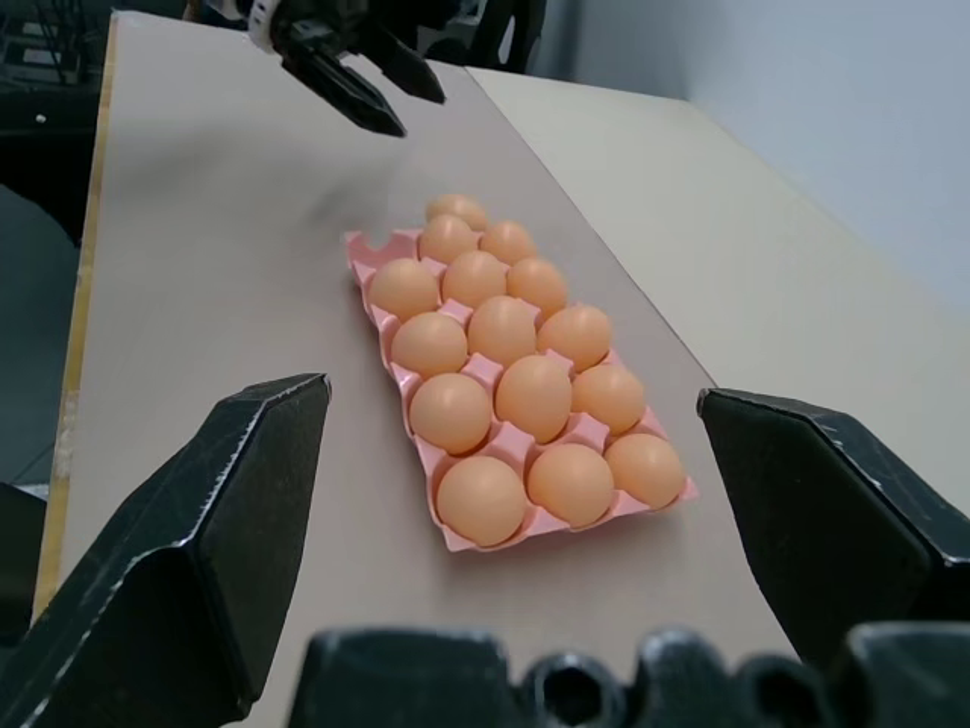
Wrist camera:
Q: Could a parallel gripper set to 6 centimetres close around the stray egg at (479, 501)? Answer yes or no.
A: yes
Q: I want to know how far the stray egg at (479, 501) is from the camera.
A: 9.8 inches
